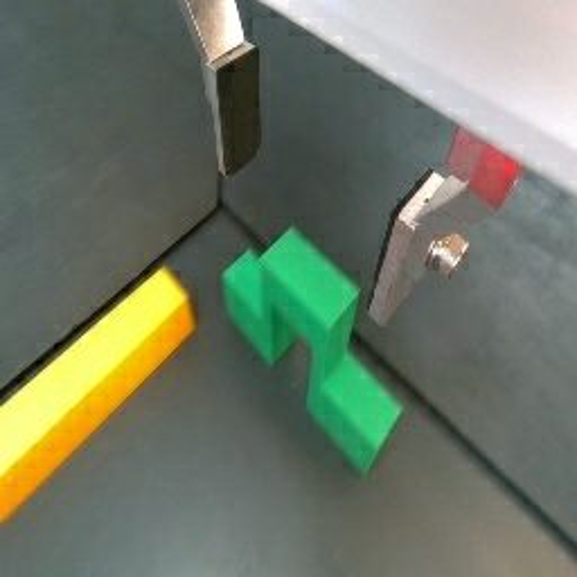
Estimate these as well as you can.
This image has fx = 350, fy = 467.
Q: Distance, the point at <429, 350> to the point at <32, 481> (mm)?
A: 310 mm
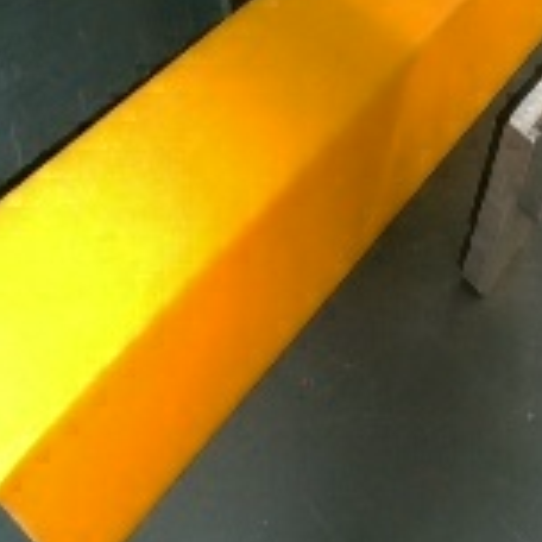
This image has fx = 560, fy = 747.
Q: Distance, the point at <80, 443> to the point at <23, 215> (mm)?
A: 33 mm
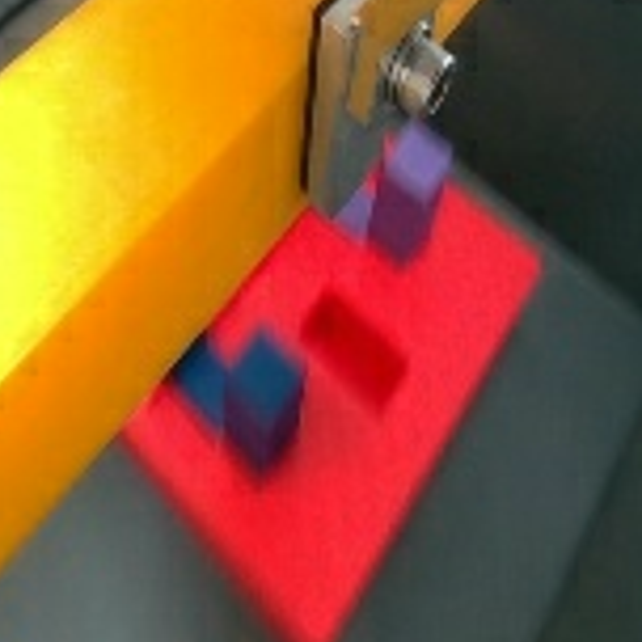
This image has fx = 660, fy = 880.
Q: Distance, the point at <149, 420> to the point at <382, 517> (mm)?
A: 132 mm
